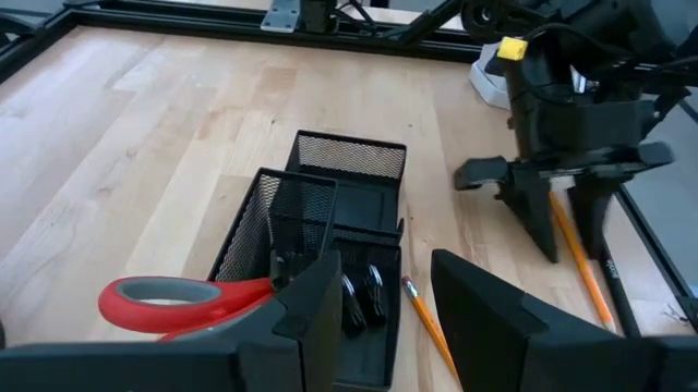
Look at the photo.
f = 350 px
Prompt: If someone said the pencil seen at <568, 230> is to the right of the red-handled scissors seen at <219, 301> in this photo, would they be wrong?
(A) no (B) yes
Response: A

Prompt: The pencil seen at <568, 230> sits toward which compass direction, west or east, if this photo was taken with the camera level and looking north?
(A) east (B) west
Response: A

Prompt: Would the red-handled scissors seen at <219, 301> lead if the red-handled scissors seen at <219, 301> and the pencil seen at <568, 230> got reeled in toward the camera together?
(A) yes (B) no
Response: A

